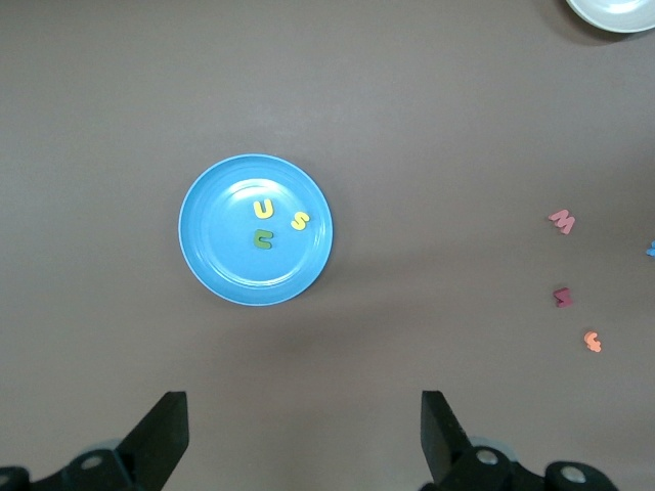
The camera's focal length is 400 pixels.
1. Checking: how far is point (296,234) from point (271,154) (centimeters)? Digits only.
11.0
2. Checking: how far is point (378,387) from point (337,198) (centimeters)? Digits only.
28.0
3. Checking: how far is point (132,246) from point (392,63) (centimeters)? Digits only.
41.9
